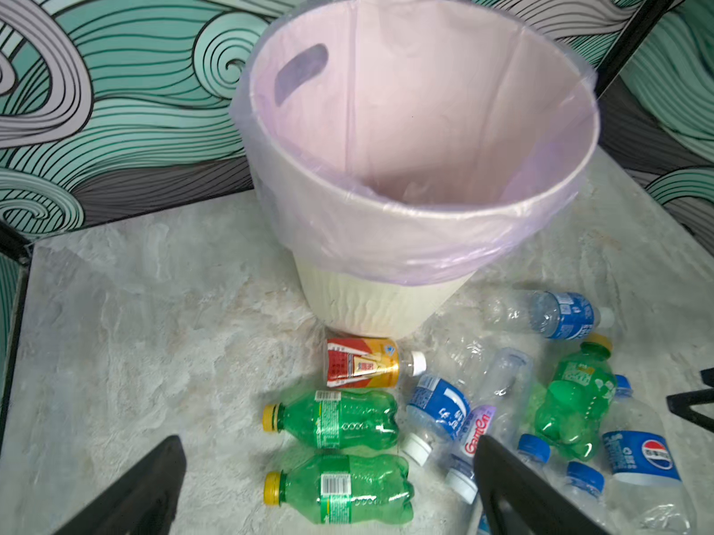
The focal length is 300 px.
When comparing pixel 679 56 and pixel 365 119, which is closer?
pixel 365 119

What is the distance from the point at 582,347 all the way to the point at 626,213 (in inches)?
12.55

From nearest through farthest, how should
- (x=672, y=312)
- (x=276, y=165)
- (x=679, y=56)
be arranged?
(x=276, y=165) < (x=672, y=312) < (x=679, y=56)

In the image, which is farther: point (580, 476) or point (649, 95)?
point (649, 95)

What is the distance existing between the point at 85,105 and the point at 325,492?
21.67 inches

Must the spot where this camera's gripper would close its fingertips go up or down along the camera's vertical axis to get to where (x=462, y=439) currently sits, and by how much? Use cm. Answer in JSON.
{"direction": "down", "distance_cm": 13.5}

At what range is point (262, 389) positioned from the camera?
400 millimetres

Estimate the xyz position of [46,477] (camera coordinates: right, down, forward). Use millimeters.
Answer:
(-378, 238, 323)

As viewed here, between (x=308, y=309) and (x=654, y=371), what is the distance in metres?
0.509

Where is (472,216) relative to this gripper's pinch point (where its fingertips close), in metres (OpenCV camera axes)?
(0.074, -0.080, 0.086)

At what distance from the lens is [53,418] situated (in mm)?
353

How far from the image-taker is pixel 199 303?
0.447 meters

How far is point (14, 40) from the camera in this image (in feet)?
1.016

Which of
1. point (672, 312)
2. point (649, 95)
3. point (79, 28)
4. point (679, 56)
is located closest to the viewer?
point (79, 28)

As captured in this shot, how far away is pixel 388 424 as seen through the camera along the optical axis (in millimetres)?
347

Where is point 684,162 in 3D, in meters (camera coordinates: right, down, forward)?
(0.620, -0.188, 0.642)

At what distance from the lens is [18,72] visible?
0.330 m

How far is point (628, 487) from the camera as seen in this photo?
37.6 cm

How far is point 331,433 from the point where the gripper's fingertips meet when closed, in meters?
0.274

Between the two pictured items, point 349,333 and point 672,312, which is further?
point 672,312

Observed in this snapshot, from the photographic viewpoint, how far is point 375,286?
0.269 m

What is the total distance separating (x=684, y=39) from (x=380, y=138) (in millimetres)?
605

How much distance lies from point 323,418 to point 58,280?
0.474 meters

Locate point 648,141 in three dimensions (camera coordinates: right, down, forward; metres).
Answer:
(0.589, -0.241, 0.680)

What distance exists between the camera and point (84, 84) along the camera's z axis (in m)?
0.366

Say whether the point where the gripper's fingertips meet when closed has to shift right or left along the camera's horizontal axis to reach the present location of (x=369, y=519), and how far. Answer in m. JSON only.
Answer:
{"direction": "right", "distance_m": 0.021}

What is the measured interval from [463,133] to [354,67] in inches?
5.75
